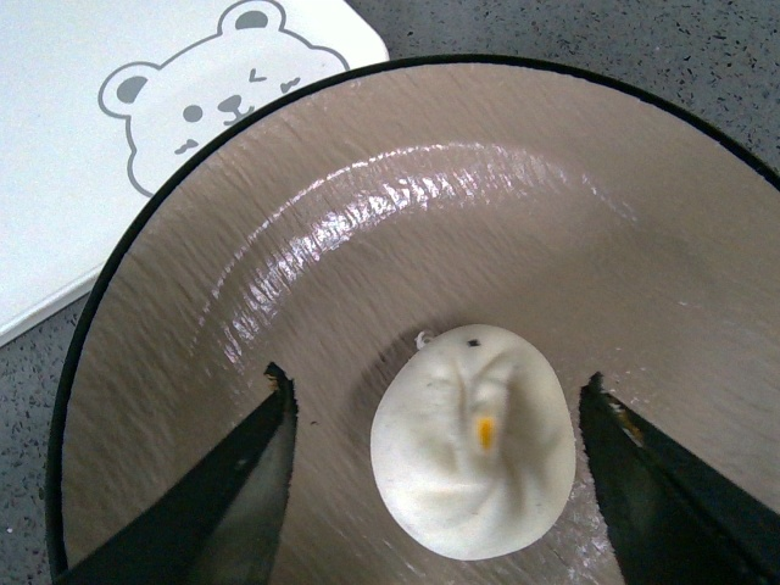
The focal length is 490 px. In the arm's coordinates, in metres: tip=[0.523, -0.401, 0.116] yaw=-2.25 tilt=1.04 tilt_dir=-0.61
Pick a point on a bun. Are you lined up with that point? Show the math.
Bun: at (474, 443)
Where the gripper would land if it went straight down: (434, 430)
Offset right in the image ≈ 0.010 m
Offset up in the image ≈ -0.004 m
Image right, in the arm's axes = (cos(yaw), sin(yaw)) = (cos(-2.25), sin(-2.25)) = (-0.628, -0.778)
Image up, in the arm's axes = (-sin(yaw), cos(yaw)) = (0.778, -0.628)
Move = offset right × image right + offset up × image up = 0.010 × (-0.628, -0.778) + (-0.004) × (0.778, -0.628) = (-0.009, -0.005) m
Goal = tip + move = (0.523, -0.401) + (-0.009, -0.005) = (0.514, -0.406) m
Length of the move = √((-0.009)² + (-0.005)²) = 0.010 m
Lined up (within 0.02 m)? 0.010 < 0.02, so yes
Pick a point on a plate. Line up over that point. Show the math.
Plate: at (488, 207)
Where the gripper would land if it went straight down: (434, 430)
Offset right in the image ≈ 0.021 m
Offset up in the image ≈ 0.080 m
Image right, in the arm's axes = (cos(yaw), sin(yaw)) = (cos(-2.25), sin(-2.25)) = (-0.628, -0.778)
Image up, in the arm's axes = (-sin(yaw), cos(yaw)) = (0.778, -0.628)
Move = offset right × image right + offset up × image up = 0.021 × (-0.628, -0.778) + 0.080 × (0.778, -0.628) = (0.049, -0.067) m
Goal = tip + move = (0.523, -0.401) + (0.049, -0.067) = (0.572, -0.468) m
Length of the move = √(0.049² + (-0.067)²) = 0.083 m
Already lined up (within 0.02 m)? 0.083 ≥ 0.02, so no
